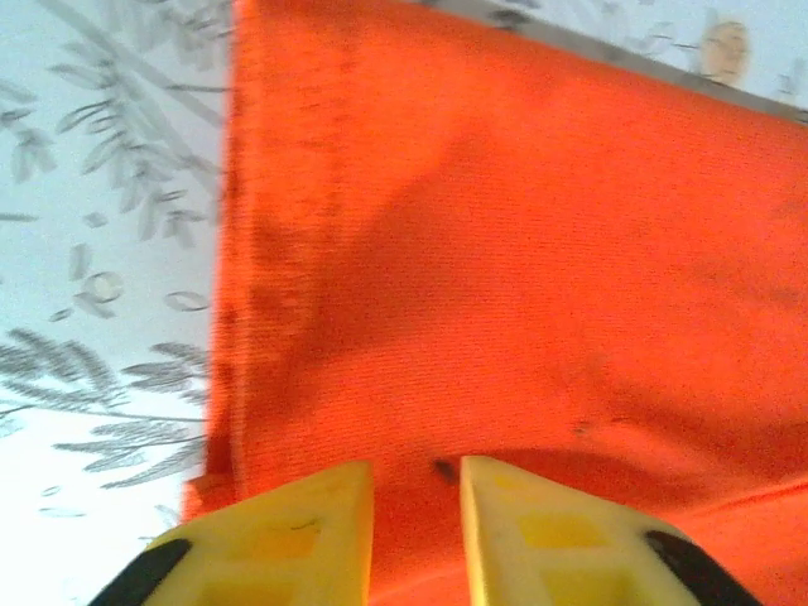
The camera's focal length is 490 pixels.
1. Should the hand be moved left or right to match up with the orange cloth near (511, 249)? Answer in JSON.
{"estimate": "right"}
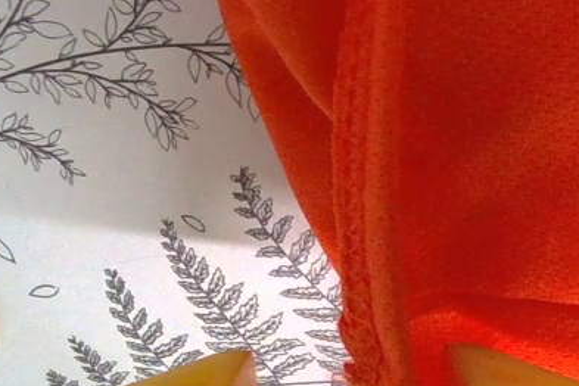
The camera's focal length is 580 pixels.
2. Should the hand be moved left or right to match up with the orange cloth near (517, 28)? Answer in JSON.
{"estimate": "right"}
